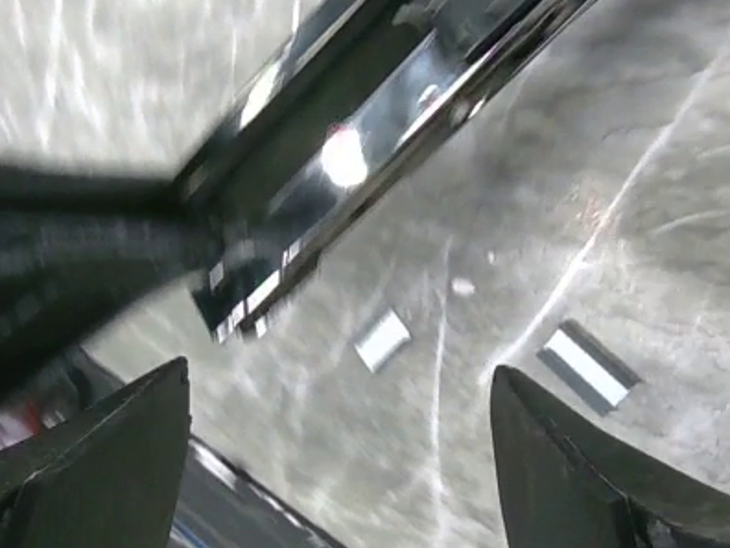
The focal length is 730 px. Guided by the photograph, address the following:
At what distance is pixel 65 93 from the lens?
37.6 centimetres

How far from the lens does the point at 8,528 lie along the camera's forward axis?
75 mm

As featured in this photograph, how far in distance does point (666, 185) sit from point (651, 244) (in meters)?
0.016

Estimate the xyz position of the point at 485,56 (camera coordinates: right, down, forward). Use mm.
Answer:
(23, -42, 141)

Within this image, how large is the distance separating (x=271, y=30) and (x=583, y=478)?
0.221m

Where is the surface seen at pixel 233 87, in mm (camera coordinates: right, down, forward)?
(-52, -73, 287)

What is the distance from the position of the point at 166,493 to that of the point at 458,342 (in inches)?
5.14

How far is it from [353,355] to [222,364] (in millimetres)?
88

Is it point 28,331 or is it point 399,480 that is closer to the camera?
point 28,331

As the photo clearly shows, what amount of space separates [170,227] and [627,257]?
0.120 m

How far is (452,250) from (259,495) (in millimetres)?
173

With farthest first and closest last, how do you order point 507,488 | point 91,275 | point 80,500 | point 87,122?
point 87,122
point 91,275
point 507,488
point 80,500

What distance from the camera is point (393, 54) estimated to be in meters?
0.154

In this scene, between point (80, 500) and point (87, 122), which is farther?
point (87, 122)

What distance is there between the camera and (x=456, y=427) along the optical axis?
0.820 ft

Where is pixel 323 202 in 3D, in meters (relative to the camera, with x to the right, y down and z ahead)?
(-0.009, -0.016, 0.164)

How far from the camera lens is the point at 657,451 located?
203 millimetres

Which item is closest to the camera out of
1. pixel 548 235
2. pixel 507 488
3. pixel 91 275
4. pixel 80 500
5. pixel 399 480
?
pixel 80 500

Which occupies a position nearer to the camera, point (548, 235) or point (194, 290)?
point (194, 290)

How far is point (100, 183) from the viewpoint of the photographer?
0.176 meters

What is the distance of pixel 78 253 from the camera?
16.8cm

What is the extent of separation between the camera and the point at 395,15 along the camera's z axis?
152 mm

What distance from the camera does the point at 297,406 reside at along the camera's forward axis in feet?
1.007
